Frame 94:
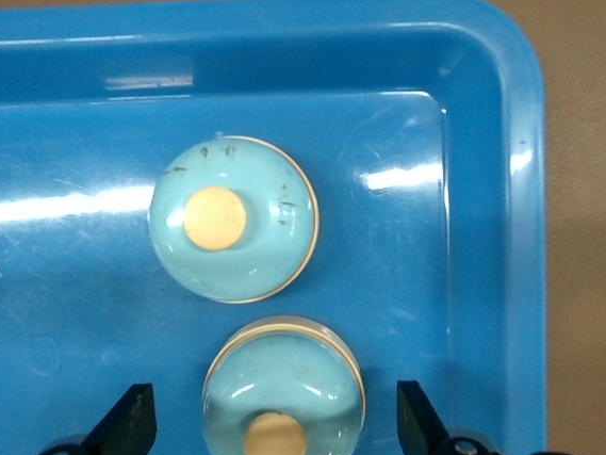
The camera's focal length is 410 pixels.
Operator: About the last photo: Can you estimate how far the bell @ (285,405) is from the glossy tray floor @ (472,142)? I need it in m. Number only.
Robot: 0.114
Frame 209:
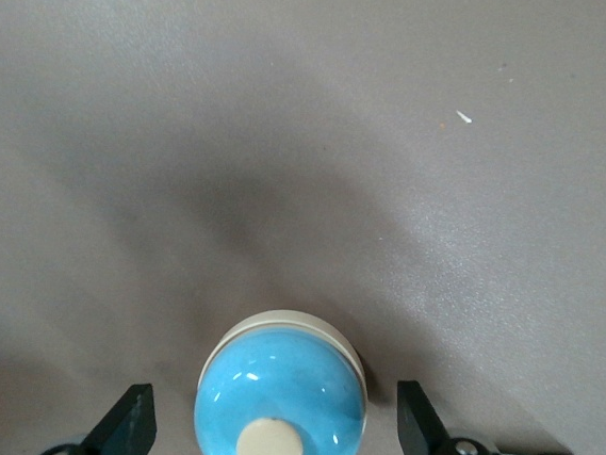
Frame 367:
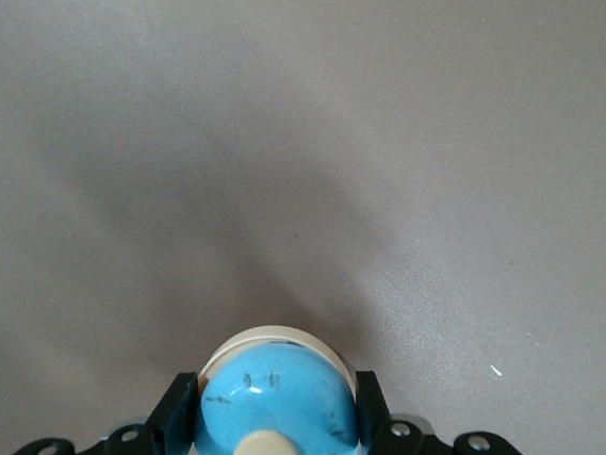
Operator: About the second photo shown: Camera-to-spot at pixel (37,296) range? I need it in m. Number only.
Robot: 0.163
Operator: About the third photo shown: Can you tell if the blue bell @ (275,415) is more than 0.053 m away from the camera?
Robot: Yes
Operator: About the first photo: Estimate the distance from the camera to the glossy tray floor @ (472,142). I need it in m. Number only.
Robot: 0.153
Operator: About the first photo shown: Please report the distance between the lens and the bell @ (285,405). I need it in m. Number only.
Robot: 0.131
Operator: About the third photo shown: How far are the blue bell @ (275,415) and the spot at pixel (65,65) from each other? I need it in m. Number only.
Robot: 0.166
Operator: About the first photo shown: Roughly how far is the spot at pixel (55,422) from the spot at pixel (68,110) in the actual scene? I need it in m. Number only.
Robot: 0.134
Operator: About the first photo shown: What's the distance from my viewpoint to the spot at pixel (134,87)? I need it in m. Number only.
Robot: 0.166
